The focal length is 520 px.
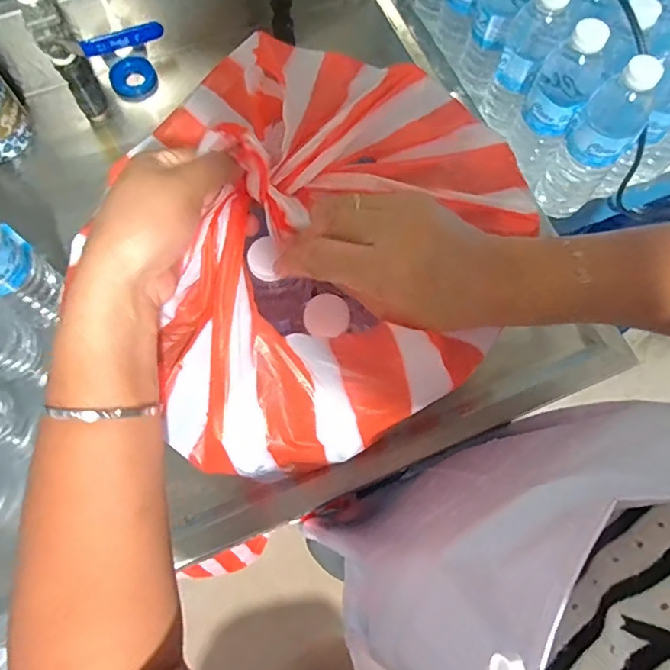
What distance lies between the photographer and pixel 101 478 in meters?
0.247

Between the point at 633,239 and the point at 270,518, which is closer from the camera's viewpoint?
the point at 633,239

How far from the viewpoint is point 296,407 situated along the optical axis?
1.061 feet

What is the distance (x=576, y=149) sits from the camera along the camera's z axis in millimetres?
549

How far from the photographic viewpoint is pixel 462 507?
0.314 meters

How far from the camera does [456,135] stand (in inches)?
14.99

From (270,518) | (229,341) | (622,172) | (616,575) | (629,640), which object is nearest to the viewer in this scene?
(629,640)

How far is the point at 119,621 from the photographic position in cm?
24.2

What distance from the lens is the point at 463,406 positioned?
54.4cm

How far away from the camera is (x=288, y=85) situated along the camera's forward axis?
0.358m

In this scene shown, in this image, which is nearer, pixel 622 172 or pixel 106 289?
pixel 106 289

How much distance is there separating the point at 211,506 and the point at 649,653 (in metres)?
0.404

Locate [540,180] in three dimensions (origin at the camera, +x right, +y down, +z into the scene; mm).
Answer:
(263, -197, 661)

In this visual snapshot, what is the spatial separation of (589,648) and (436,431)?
1.130 ft

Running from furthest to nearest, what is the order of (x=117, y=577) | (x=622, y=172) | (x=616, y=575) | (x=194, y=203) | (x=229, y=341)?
1. (x=622, y=172)
2. (x=229, y=341)
3. (x=194, y=203)
4. (x=117, y=577)
5. (x=616, y=575)

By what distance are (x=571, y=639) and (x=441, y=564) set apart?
7.4cm

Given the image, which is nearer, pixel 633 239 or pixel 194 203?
pixel 194 203

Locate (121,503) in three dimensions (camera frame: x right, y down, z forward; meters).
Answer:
(-0.103, 0.081, 0.249)

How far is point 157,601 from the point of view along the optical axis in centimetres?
25.8

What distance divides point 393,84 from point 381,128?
5.2 centimetres

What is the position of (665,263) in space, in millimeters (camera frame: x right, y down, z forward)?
(201, -43, 315)

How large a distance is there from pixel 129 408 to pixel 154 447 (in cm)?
2.6

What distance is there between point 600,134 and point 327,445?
433 mm
